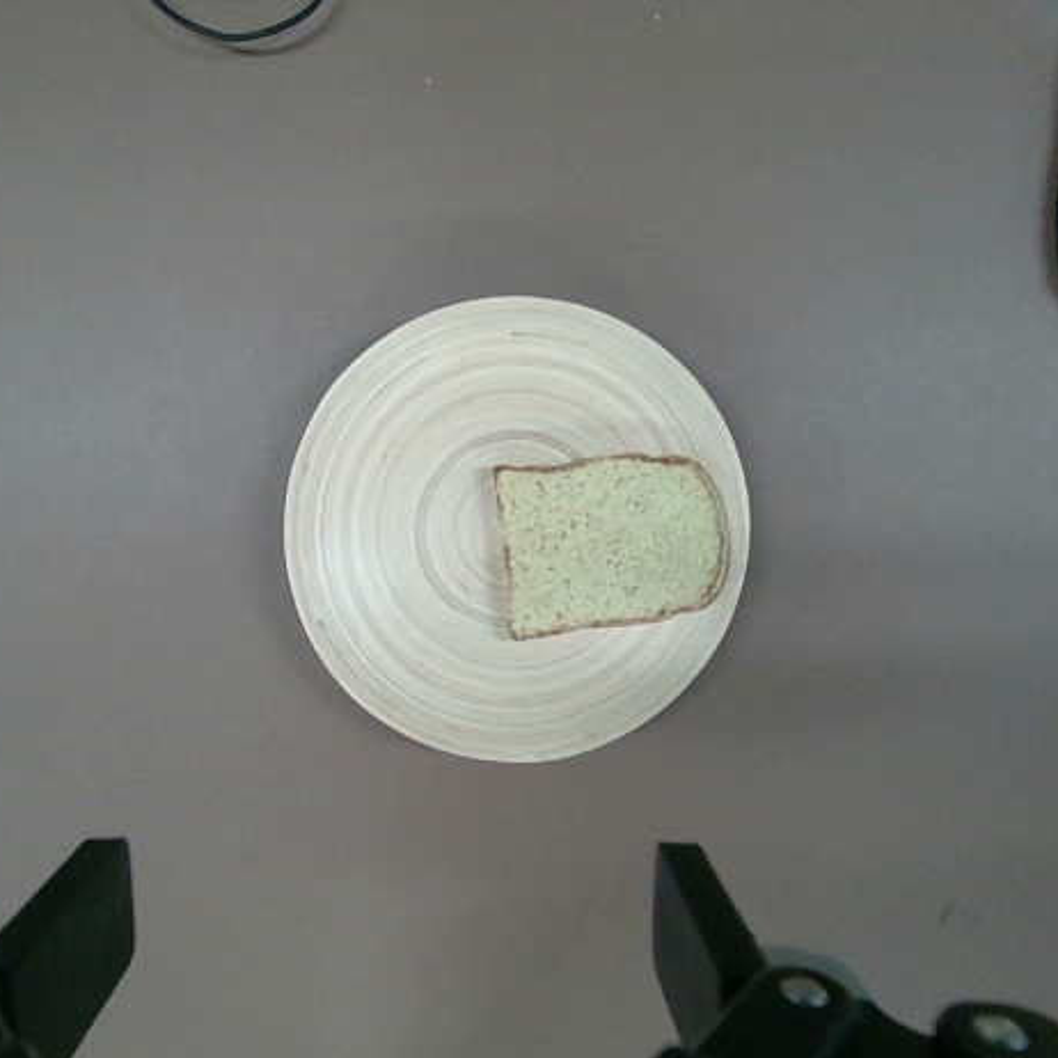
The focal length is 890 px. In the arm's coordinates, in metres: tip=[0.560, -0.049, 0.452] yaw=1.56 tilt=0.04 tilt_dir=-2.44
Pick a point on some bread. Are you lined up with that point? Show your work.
Bread: pixel (612, 539)
Where the gripper would land: (454, 615)
Error right in the picture ≈ 0.103 m
Error up in the picture ≈ 0.051 m
Picture right, in the arm's axes = (cos(yaw), sin(yaw)) = (cos(1.56), sin(1.56)) = (0.011, 1.000)
Picture up, in the arm's axes = (-sin(yaw), cos(yaw)) = (-1.000, 0.011)
Move = error right * picture right + error up * picture up = 0.103 * (0.011, 1.000) + 0.051 * (-1.000, 0.011) = (-0.050, 0.104) m
Goal = tip + move = (0.560, -0.049) + (-0.050, 0.104) = (0.510, 0.055) m
Length of the move = sqrt((-0.050)^2 + 0.104^2) = 0.115 m
Lined up (within 0.02 m)? 0.115 >= 0.02, so no
